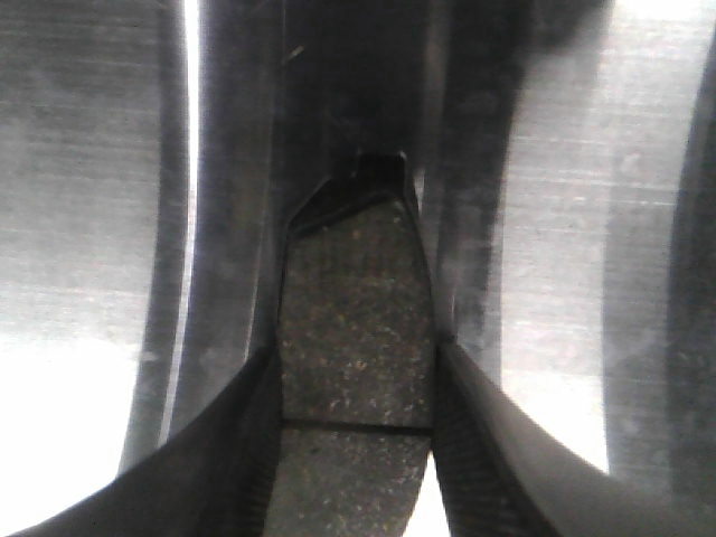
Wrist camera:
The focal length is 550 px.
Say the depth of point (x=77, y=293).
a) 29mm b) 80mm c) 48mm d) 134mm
d
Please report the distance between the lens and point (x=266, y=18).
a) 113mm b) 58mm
a
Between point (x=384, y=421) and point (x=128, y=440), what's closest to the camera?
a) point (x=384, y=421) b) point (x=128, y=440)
a
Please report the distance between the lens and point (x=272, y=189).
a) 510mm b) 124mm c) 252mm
b
